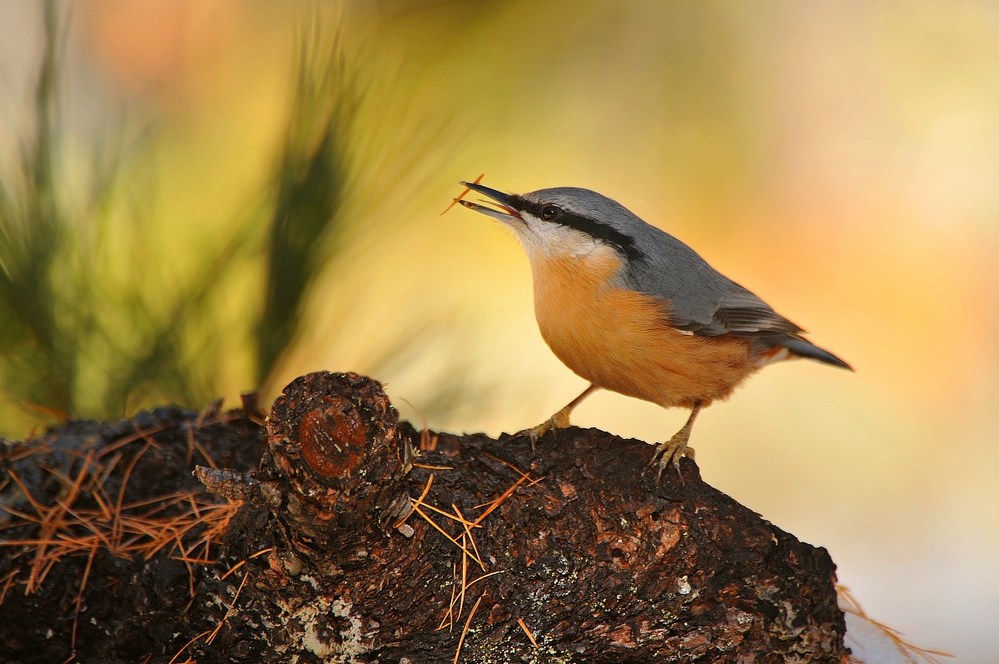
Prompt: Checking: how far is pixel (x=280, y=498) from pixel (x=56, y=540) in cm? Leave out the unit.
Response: 10

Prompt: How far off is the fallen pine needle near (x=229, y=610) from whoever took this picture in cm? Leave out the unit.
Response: 40

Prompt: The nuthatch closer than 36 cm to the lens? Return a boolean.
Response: False

